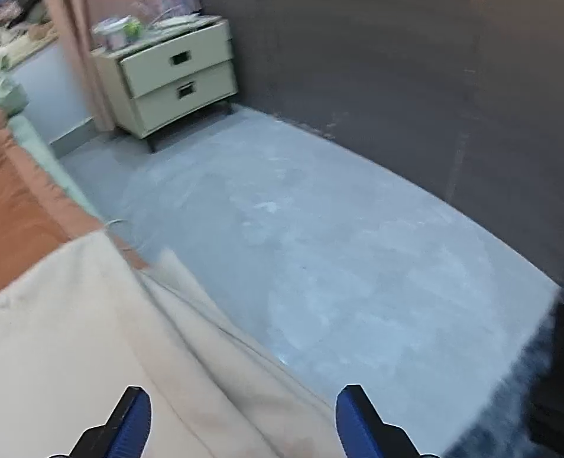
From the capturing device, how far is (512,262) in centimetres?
79.0

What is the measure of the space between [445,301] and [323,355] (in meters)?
0.301

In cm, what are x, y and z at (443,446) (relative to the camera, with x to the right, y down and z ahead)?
(30.1, 36.3, 51.6)

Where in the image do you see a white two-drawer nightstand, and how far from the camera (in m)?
[177, 70], 1.153 m

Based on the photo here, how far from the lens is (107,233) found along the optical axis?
239 millimetres

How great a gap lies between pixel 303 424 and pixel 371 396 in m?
0.523

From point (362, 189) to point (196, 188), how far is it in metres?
0.496

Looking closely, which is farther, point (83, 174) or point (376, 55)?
point (83, 174)

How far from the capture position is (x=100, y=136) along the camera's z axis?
1512 millimetres

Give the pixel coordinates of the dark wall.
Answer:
(414, 41)

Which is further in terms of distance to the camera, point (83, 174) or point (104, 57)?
point (83, 174)

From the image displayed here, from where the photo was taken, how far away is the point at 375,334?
27.55 inches

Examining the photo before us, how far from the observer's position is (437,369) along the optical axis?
2.054ft

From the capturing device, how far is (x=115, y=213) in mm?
1089

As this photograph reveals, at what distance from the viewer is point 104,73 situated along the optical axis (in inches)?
45.17

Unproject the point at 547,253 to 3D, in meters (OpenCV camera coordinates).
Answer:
(0.669, 0.023, 0.739)

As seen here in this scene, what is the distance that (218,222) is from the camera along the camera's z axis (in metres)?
0.984

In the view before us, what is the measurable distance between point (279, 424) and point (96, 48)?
1.469m

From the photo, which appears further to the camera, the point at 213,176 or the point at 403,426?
the point at 213,176
